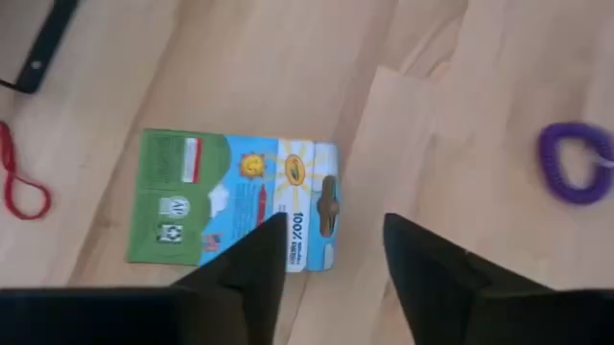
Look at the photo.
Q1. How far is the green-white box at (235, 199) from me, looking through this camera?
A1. roughly 6.4 in

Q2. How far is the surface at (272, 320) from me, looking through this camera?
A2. roughly 3.3 in

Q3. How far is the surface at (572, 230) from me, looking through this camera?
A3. roughly 7.5 in

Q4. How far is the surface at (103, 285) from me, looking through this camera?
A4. roughly 7.3 in

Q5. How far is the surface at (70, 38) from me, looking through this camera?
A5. roughly 8.1 in

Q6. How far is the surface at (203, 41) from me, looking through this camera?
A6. roughly 8.1 in

